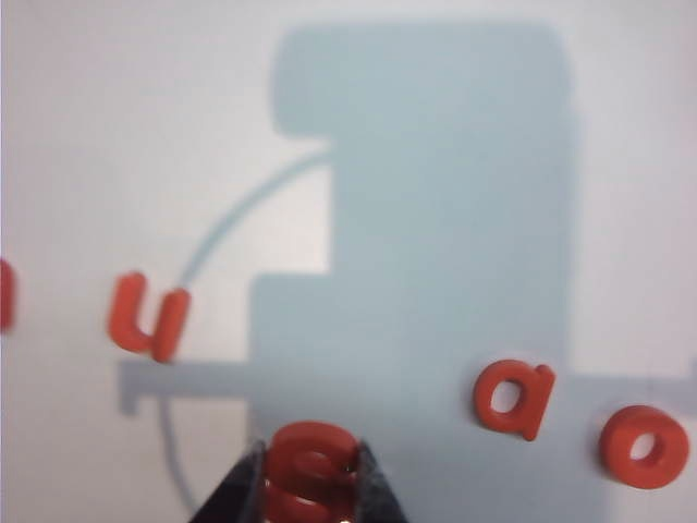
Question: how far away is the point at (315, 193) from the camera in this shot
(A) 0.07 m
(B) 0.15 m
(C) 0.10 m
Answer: (B) 0.15 m

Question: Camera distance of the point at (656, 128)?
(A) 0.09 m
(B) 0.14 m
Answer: (B) 0.14 m

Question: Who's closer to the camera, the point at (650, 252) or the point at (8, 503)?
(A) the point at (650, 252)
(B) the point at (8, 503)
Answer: (A) the point at (650, 252)

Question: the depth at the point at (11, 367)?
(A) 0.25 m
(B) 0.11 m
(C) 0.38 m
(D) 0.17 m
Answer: (D) 0.17 m

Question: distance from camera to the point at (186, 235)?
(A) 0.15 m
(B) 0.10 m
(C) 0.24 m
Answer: (A) 0.15 m

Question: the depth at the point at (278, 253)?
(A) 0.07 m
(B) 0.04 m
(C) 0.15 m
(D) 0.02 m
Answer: (C) 0.15 m

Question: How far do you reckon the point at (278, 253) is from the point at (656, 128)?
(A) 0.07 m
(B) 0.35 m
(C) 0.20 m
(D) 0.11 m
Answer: (D) 0.11 m

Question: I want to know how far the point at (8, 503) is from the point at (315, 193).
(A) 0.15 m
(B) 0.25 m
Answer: (A) 0.15 m

